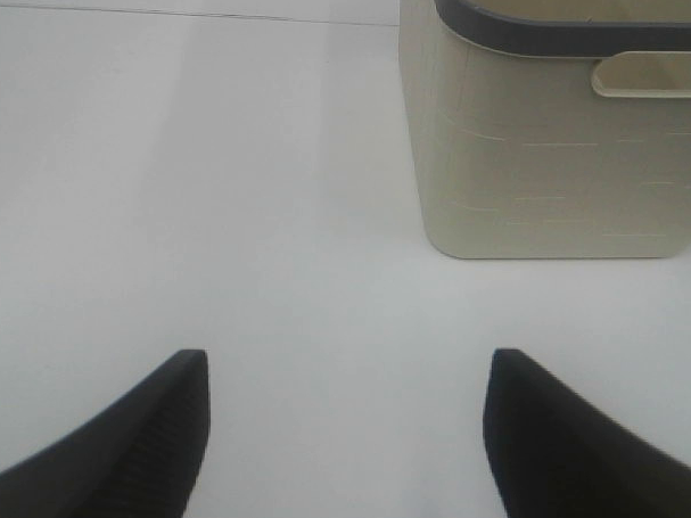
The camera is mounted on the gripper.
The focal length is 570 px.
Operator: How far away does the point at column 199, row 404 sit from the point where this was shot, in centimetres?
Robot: 11.3cm
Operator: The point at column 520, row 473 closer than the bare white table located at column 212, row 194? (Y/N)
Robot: Y
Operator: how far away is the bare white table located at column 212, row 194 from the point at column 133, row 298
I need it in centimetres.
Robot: 12.1cm
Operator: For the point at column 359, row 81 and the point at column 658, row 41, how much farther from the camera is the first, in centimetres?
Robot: 33.5cm
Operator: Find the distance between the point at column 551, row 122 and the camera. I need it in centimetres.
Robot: 34.6cm
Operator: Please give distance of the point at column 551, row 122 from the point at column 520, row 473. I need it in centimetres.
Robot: 28.7cm
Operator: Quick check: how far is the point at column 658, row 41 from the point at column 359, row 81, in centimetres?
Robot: 37.6cm
